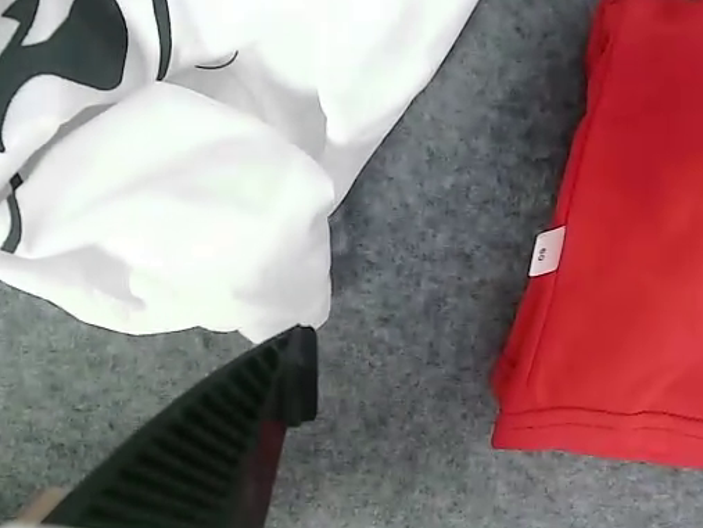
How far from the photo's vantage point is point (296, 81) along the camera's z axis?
203mm

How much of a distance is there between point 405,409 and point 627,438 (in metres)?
0.085

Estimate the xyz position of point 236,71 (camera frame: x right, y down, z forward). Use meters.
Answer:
(-0.037, -0.063, 0.202)

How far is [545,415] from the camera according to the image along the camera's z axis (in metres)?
0.234

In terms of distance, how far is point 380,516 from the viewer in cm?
27.3

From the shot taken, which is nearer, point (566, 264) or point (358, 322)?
point (566, 264)

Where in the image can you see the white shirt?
[185,78]

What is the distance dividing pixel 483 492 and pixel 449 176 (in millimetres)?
140

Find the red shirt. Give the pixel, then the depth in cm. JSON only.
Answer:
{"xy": [682, 218], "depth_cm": 21.2}

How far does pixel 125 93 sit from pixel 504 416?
0.557ft

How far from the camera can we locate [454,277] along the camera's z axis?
9.39 inches

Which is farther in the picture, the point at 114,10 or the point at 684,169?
the point at 684,169

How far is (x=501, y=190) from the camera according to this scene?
0.228 m

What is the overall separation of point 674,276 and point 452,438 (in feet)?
0.354

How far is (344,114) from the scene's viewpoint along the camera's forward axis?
201mm

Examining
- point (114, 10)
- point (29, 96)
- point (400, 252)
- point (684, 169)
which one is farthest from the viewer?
point (400, 252)

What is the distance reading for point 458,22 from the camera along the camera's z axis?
0.641ft

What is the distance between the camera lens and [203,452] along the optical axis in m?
0.095

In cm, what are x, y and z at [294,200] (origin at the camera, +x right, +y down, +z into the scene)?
(-1.5, -1.7, 16.8)
